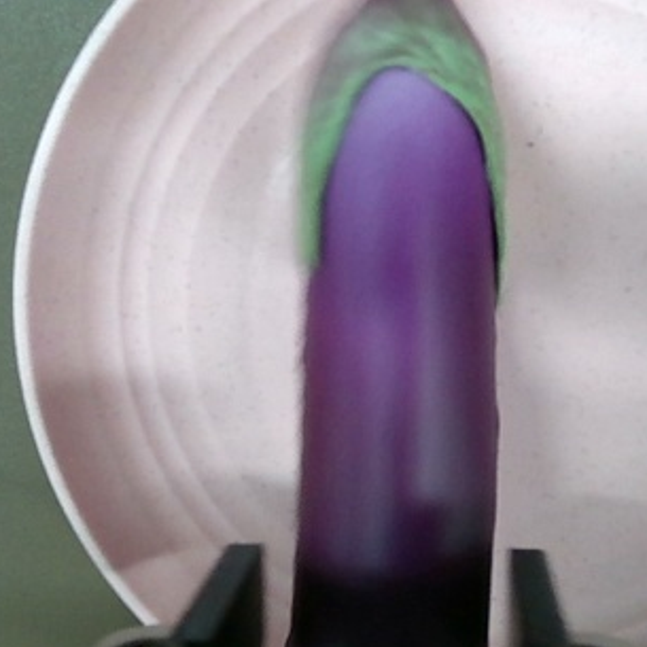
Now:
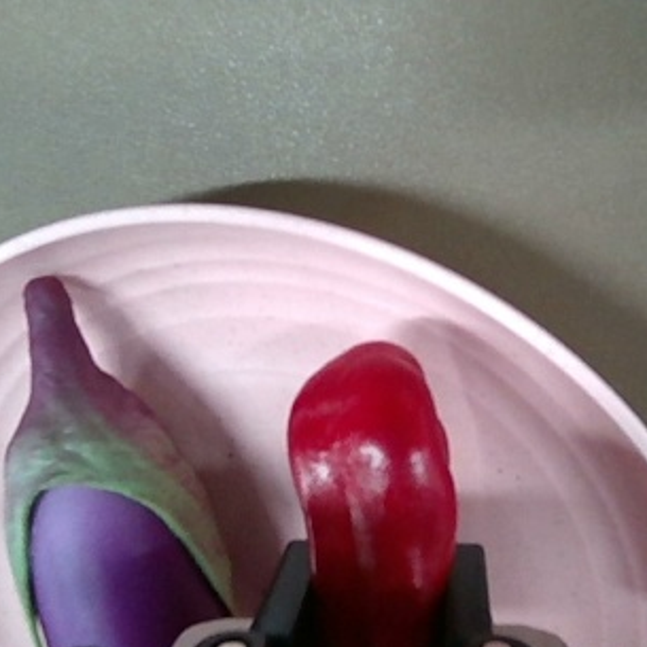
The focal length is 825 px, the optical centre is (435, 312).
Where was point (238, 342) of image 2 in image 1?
[593, 30]
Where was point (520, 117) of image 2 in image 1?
out of view
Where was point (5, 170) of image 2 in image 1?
out of view
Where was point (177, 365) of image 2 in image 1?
[515, 34]
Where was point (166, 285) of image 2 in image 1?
out of view
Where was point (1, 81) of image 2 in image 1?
out of view
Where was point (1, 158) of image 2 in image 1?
out of view
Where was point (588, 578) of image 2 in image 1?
out of view
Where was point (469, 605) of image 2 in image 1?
on the gripper
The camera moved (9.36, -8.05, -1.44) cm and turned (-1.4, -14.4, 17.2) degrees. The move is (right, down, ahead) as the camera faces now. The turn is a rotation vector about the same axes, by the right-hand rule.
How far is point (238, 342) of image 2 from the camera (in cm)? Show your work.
In image 1: (593, 30)
Lens distortion: small
Without the rotation = (593, 30) rotated by (1.4, 14.4, -17.2) degrees = (718, -83)
Parallax in x = 718 - 238 = 480 px
Pixels from centre = 718 - 435 = 283 px
Depth = (focal length · move right - pixels from centre · move ahead) / parallax = (825 · 9.36 - 283 · (-1.44)) / 480 = (7722 - (-407.52)) / 480 = 8129.52 / 480 = 16.9 cm
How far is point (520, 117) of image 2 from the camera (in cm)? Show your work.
In image 1: out of view, so can't triangulate
Depth by eye ≈ 15.1 cm
